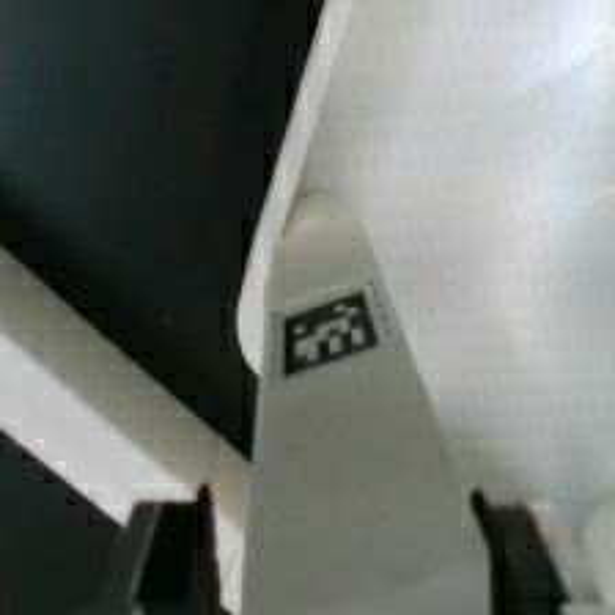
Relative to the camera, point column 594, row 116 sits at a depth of 0.172 m.
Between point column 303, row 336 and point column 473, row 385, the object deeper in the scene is point column 473, row 385.
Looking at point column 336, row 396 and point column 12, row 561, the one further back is point column 12, row 561.
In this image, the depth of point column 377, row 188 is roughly 0.174 m.
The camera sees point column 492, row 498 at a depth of 0.203 m.
